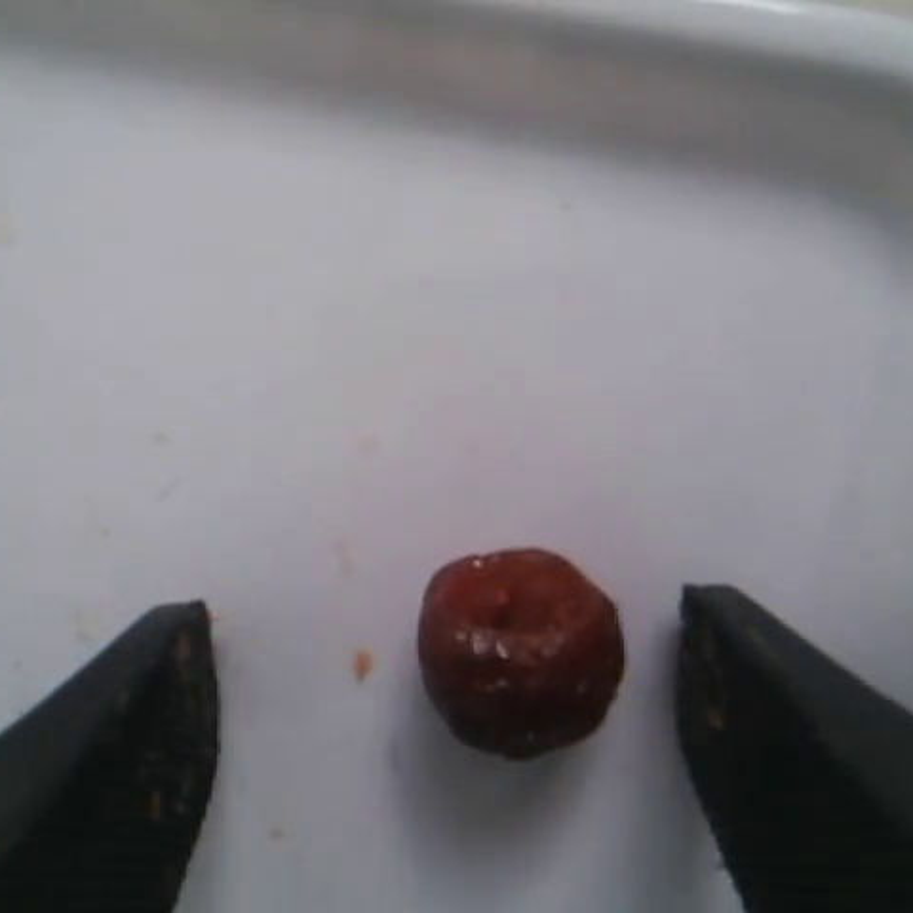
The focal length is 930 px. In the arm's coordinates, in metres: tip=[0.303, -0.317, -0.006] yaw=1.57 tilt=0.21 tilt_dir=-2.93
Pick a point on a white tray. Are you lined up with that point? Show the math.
White tray: pixel (263, 309)
Going straight down, the gripper lands at: (443, 663)
Offset right in the picture ≈ -0.023 m
Offset up in the picture ≈ 0.044 m
Picture right, in the arm's axes = (cos(yaw), sin(yaw)) = (cos(1.57), sin(1.57)) = (0.001, 1.000)
Picture up, in the arm's axes = (-sin(yaw), cos(yaw)) = (-1.000, 0.001)
Move = offset right × picture right + offset up × picture up = -0.023 × (0.001, 1.000) + 0.044 × (-1.000, 0.001) = (-0.044, -0.023) m
Target = tip + move = (0.303, -0.317) + (-0.044, -0.023) = (0.259, -0.340) m
Length of the move = √((-0.044)² + (-0.023)²) = 0.050 m
Lined up (within 0.02 m)? 0.050 ≥ 0.02, so no
